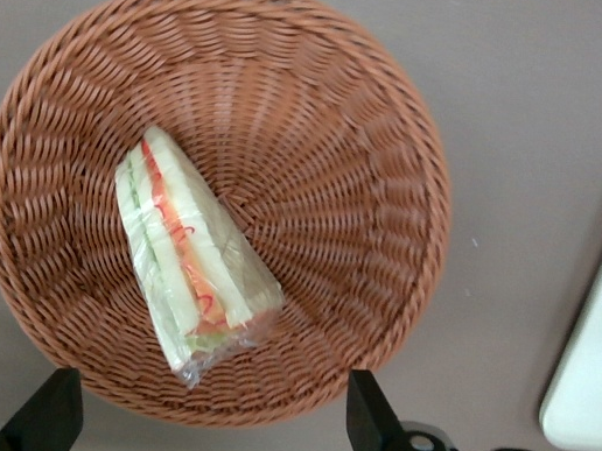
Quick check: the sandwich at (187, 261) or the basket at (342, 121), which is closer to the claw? the sandwich
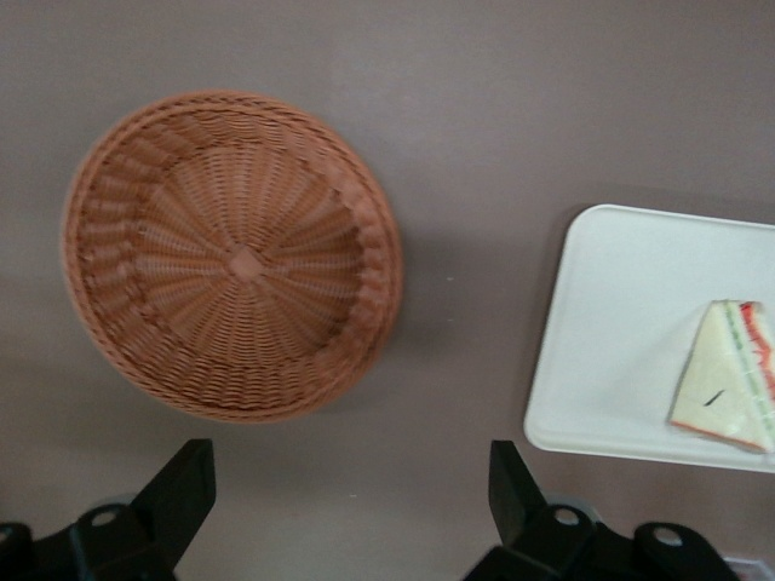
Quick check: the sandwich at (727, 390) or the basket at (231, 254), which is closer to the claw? the basket
